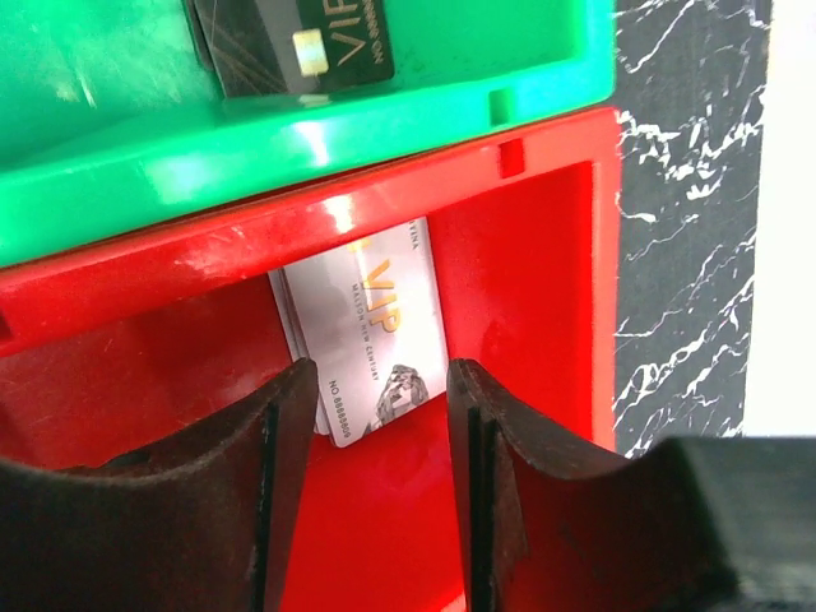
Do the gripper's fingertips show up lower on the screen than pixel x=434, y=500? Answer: no
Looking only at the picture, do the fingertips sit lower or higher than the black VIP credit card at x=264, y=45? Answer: lower
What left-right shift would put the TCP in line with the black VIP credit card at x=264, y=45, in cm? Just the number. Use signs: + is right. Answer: -3.0
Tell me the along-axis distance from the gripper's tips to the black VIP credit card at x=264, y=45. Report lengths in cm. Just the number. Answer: 6.1
